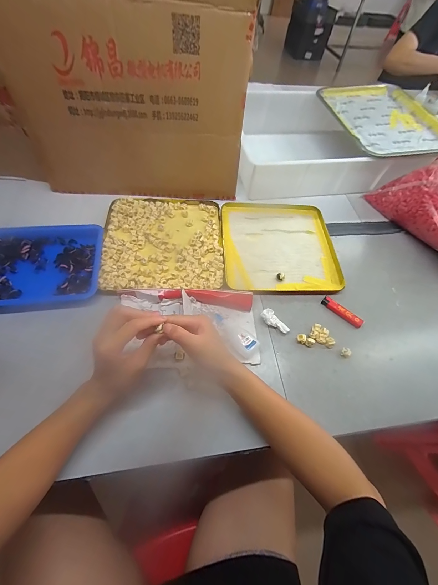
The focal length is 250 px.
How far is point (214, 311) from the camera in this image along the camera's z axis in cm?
44.6

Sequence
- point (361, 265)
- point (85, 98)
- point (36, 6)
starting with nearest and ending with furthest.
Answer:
point (36, 6) → point (85, 98) → point (361, 265)

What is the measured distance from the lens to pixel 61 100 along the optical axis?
43.4 cm

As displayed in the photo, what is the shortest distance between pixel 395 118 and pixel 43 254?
922 millimetres

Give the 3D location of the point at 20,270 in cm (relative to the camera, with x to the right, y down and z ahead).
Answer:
(-35.9, -3.9, 44.7)

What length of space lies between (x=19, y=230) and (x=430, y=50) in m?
1.646

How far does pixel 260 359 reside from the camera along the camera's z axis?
40.7 cm

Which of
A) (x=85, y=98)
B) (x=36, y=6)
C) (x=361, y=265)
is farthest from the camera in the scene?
(x=361, y=265)

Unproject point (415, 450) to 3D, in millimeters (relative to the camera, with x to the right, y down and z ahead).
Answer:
(679, 545, 853)

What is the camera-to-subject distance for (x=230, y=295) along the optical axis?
1.441 feet

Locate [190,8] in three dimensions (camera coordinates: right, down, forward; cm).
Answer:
(-4.4, -43.2, 37.6)

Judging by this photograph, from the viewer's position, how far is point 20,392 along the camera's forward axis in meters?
0.368

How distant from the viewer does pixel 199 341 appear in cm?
31.0

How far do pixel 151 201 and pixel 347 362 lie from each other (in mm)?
507

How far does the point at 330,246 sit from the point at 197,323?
1.200 feet

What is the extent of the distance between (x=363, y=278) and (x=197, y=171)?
427 mm

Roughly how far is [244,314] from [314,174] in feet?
1.252

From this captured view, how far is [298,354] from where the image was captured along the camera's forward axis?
42.2 cm

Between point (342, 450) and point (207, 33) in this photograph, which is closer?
point (342, 450)

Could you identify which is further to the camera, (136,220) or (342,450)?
(136,220)

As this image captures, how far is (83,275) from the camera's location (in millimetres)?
448

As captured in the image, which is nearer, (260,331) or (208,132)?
(260,331)

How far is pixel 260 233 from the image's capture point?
1.810ft
